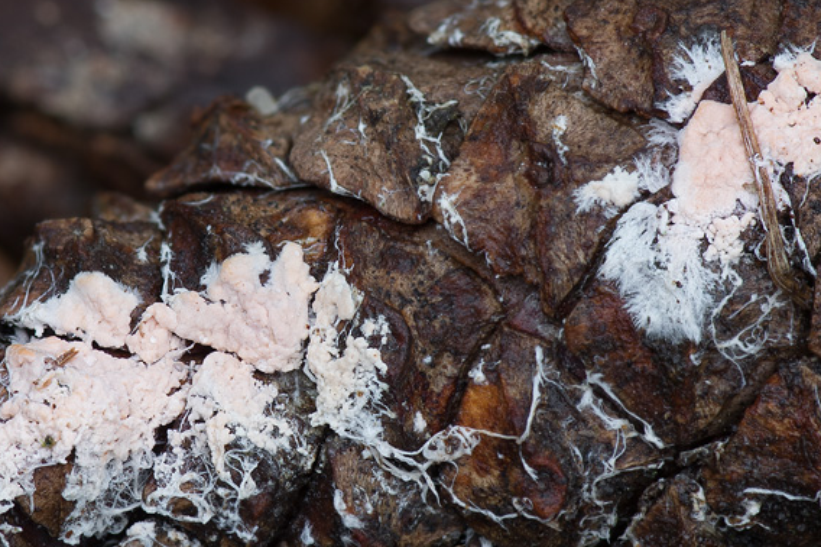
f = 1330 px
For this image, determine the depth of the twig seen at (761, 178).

5.5 centimeters

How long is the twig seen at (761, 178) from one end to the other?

1.1 centimeters

